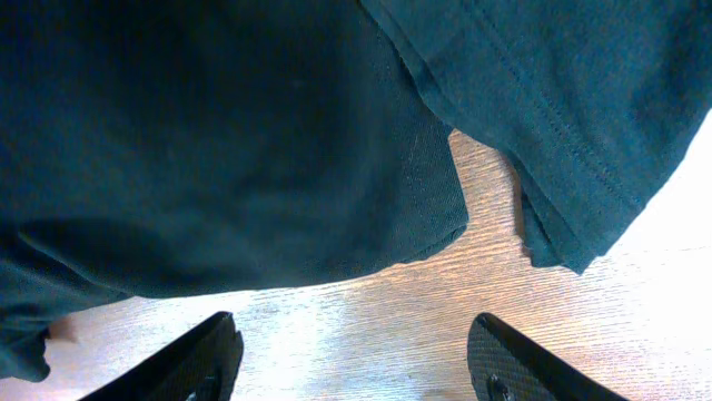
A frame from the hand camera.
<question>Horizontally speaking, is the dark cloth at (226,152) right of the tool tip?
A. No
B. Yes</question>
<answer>A. No</answer>
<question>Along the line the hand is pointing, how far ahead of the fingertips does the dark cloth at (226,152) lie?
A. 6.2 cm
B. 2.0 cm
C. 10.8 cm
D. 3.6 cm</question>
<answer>C. 10.8 cm</answer>
